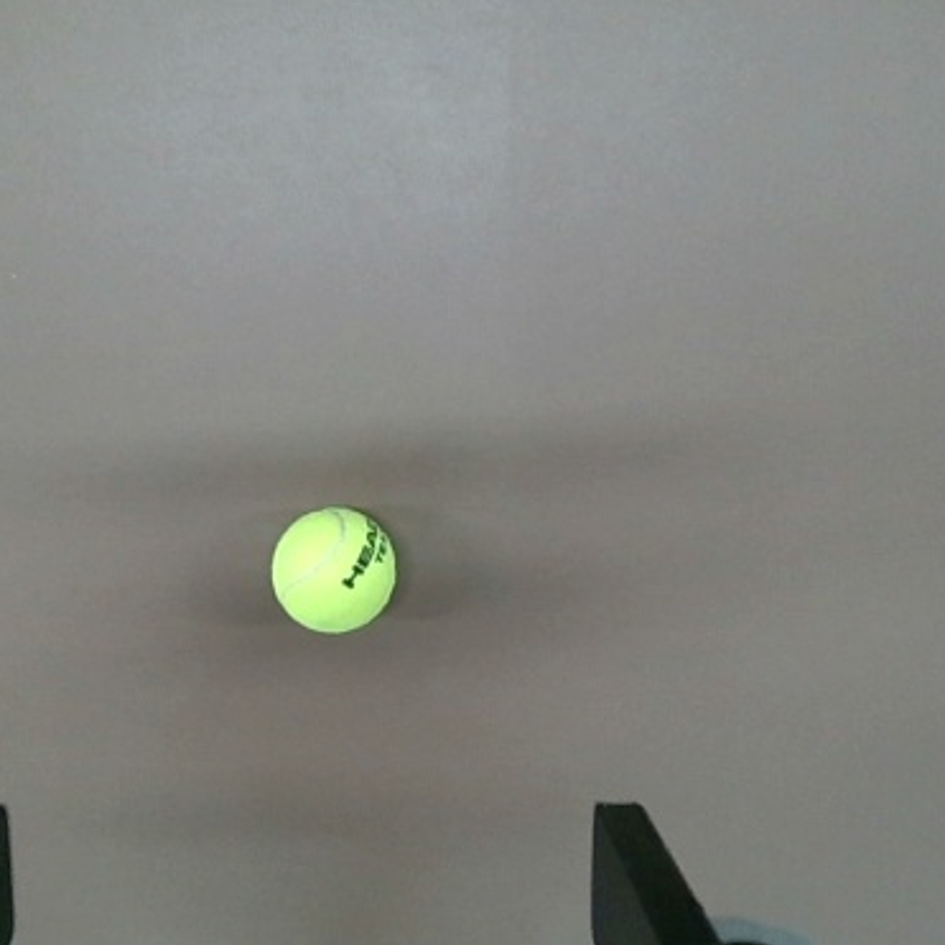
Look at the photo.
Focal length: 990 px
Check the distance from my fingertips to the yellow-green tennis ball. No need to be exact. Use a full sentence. From the end effector fingertips to the yellow-green tennis ball it is 31 cm.
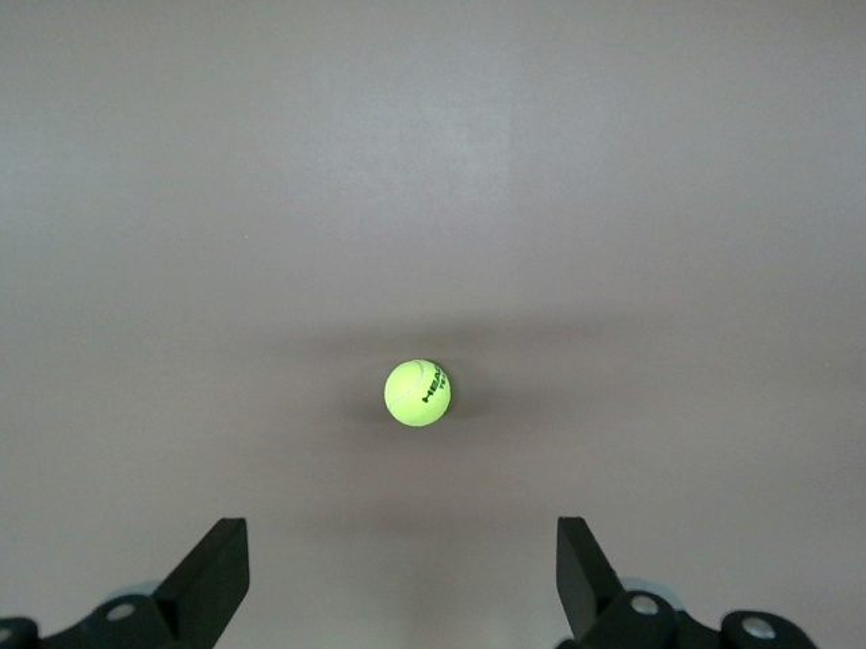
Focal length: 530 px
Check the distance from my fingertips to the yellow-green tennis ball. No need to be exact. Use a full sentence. From the end effector fingertips to the yellow-green tennis ball it is 31 cm.
